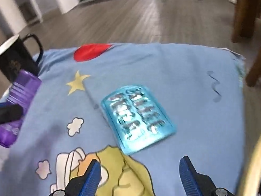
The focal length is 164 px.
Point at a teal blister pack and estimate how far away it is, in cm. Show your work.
Location: (137, 118)
Opposite edges: (112, 128), (159, 104)
Apparent span = √((159 − 112)² + (128 − 104)²) = 53 px
Actual span ≈ 6.7 cm
Depth = focal length × actual span ÷ apparent span = 164 × 6.7 ÷ 53 = 20.7 cm
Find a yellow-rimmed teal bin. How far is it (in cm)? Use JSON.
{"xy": [260, 158], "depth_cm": 12.2}
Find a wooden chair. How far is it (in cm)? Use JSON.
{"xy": [248, 7], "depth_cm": 46.6}
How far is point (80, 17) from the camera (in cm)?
121.6
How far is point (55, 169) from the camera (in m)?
0.19
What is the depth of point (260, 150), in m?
0.12
